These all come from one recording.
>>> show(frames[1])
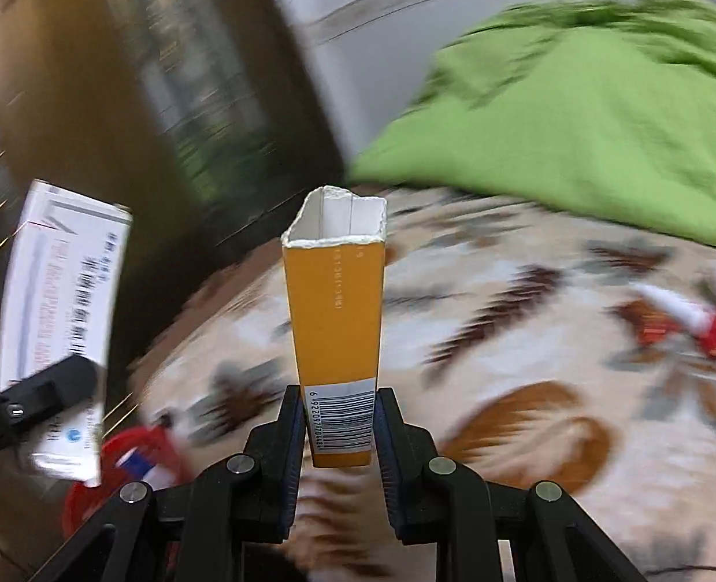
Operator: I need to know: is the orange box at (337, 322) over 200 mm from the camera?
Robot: No.
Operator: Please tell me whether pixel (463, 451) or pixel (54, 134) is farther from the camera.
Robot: Pixel (54, 134).
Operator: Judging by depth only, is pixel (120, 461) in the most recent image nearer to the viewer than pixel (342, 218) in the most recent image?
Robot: No.
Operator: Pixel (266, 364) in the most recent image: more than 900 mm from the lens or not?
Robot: No.
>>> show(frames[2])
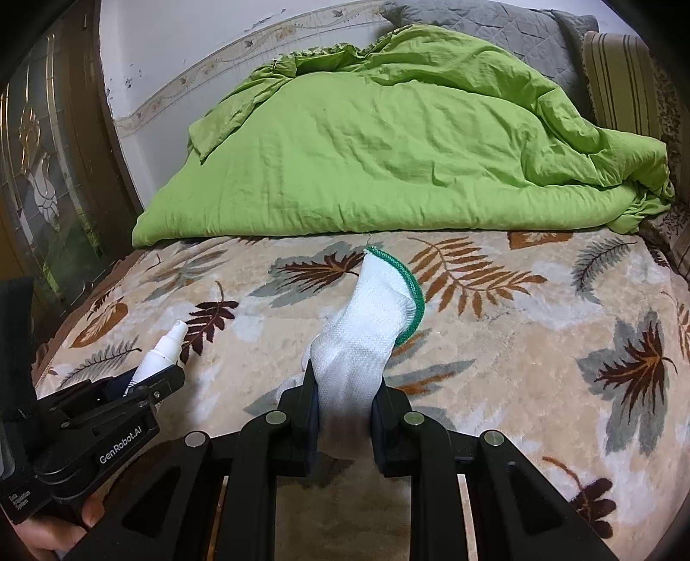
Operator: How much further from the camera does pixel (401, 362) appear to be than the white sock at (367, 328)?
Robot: 92 mm.
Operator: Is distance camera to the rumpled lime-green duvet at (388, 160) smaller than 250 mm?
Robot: No.
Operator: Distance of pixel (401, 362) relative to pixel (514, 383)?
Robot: 90 mm.
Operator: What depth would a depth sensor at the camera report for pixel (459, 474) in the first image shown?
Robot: 74 mm.
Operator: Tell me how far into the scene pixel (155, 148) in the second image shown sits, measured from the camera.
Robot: 777 mm.
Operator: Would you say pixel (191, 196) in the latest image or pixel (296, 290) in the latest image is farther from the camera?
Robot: Pixel (191, 196) in the latest image.
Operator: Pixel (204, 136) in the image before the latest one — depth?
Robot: 873 mm.
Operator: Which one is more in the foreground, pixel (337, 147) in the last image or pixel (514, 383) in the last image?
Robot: Pixel (514, 383) in the last image.
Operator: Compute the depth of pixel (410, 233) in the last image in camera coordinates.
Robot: 352 mm.
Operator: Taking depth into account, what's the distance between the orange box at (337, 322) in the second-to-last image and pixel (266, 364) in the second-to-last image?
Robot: 337 mm.
